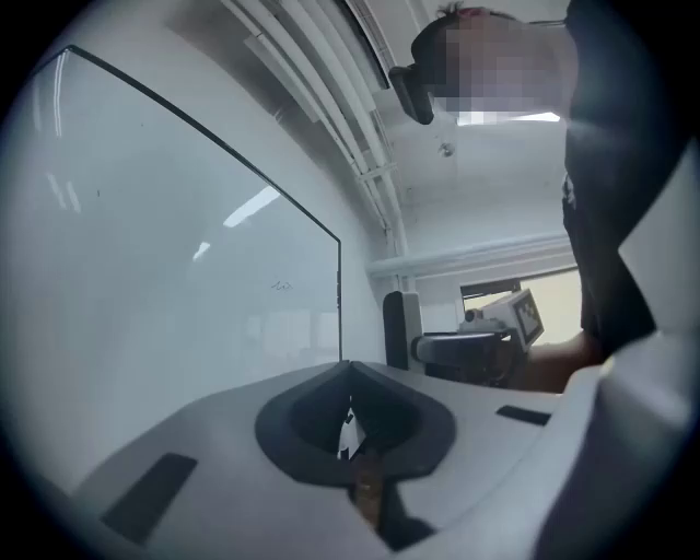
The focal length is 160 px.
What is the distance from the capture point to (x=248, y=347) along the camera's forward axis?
32.4cm

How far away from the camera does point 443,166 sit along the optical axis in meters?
1.929

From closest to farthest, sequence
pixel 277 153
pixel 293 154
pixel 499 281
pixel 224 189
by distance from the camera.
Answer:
pixel 224 189
pixel 277 153
pixel 293 154
pixel 499 281

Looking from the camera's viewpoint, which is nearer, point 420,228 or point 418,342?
point 418,342

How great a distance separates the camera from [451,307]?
2.036 meters

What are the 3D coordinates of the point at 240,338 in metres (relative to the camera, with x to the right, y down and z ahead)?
(-0.242, 0.129, 0.310)

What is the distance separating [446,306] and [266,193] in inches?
92.31

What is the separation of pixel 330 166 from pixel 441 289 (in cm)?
208.6

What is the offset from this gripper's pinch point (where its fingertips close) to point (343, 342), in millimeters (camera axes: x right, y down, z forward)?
(-64, 463, 1178)

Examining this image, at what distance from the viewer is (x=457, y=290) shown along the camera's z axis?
2.054 m

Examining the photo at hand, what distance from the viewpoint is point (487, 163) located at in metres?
1.704

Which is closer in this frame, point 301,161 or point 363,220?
point 301,161

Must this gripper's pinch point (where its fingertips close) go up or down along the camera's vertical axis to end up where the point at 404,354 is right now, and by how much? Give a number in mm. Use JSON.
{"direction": "down", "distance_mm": 25}

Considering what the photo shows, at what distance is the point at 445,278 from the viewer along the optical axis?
7.019 feet

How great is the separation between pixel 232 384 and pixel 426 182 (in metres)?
2.998

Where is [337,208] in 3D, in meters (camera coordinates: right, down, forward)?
(-0.136, -0.718, 1.583)

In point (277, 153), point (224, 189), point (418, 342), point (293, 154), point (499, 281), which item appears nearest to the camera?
point (418, 342)

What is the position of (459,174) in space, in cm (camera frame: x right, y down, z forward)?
(166.6, -161.0, 200.3)

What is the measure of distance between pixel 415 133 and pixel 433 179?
866mm

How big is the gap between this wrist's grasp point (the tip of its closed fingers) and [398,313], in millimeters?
72

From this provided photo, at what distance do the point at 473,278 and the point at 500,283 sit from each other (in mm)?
455

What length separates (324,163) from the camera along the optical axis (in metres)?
1.466

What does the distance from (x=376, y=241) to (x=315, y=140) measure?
1.611 metres

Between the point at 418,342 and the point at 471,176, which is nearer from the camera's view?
the point at 418,342

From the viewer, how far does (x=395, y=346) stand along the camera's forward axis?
164 mm

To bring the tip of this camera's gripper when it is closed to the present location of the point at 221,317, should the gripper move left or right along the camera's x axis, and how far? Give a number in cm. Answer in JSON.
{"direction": "left", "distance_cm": 27.1}

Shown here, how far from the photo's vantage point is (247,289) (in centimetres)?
34.8
